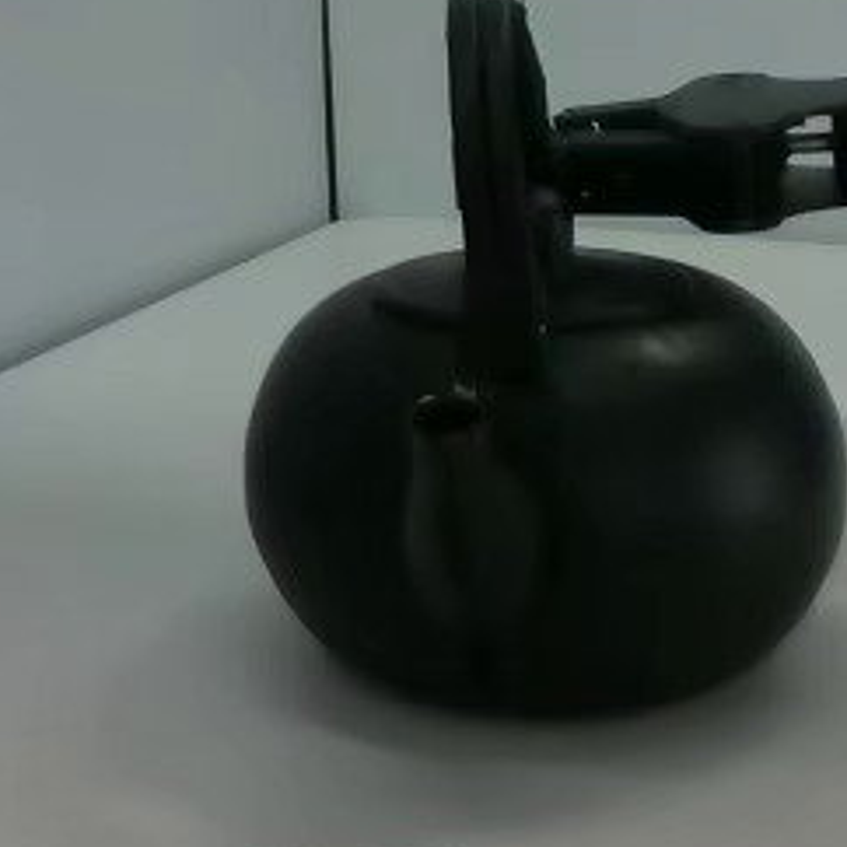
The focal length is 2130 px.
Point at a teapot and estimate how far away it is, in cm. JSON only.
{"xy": [544, 463], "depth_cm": 42.8}
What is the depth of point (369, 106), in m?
0.97
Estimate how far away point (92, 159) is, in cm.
82.0
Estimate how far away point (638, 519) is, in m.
0.43
